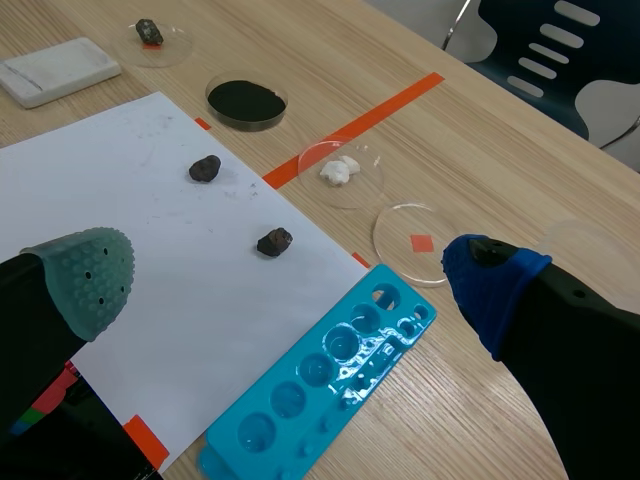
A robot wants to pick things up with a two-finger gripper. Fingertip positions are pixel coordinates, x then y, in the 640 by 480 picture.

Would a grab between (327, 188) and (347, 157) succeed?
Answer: Yes

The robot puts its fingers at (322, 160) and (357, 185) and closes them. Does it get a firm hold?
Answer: Yes

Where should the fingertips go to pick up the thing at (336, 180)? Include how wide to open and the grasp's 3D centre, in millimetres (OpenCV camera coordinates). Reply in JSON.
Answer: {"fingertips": [[320, 159], [359, 185]], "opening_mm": 48, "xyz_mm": [14, -67, 402]}

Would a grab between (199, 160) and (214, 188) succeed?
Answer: Yes

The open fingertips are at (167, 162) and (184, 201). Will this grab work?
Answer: No

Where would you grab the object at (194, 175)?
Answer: [[200, 155], [216, 193]]

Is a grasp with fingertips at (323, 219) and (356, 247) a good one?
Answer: No

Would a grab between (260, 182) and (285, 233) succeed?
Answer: No

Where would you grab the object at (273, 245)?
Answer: [[268, 229], [282, 266]]

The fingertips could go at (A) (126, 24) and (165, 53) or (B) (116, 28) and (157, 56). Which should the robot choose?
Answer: A

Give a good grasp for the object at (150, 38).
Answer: [[133, 42], [163, 32]]

